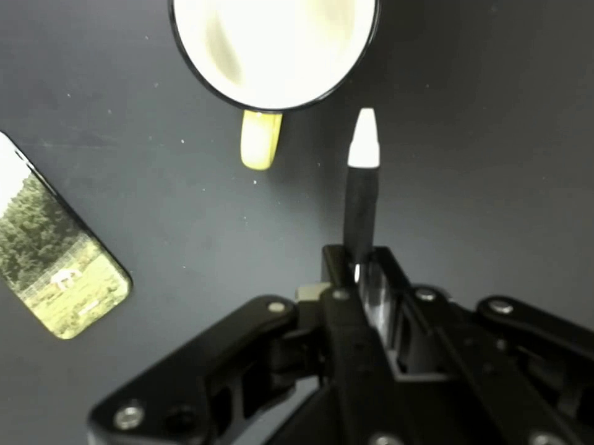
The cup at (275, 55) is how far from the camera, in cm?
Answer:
28 centimeters
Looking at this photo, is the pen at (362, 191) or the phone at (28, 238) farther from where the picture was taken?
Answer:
the phone
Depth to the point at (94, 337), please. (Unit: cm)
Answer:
34 centimeters
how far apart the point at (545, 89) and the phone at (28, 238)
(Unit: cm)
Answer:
37 centimeters
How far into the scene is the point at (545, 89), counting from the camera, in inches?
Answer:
12 inches
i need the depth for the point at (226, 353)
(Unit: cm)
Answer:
10 centimeters
